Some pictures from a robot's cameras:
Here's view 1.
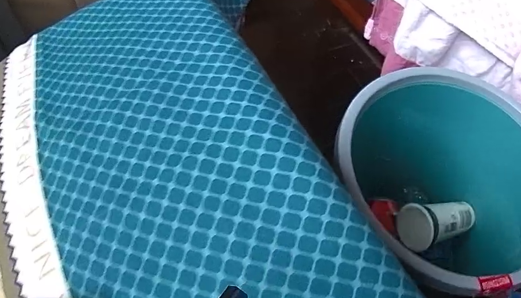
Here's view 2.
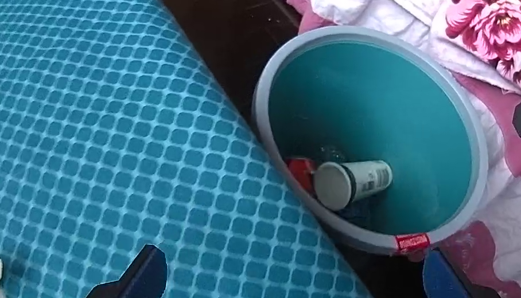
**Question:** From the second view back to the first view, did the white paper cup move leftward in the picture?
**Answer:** no

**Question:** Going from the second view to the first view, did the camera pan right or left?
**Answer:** left

